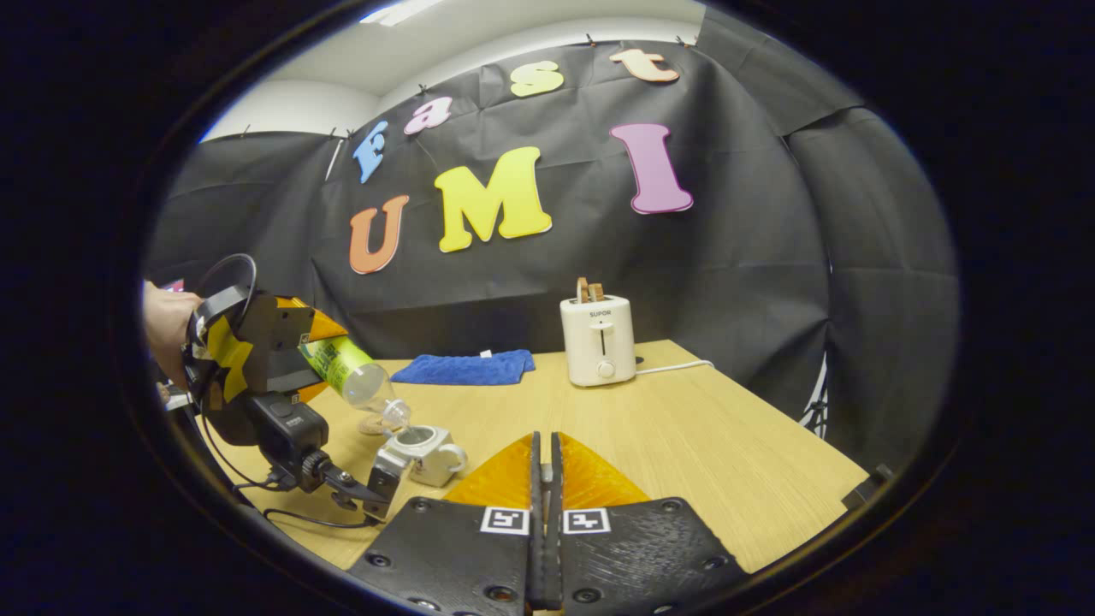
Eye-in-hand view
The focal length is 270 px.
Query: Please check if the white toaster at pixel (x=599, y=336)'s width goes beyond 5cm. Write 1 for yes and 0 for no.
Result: 1
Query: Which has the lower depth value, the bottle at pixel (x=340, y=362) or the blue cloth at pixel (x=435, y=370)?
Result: Looking at the bottle at pixel (x=340, y=362) and the blue cloth at pixel (x=435, y=370), the camera sits closer to the bottle.
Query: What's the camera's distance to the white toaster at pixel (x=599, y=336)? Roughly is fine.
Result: From the lens, the white toaster at pixel (x=599, y=336) is about 45cm away.
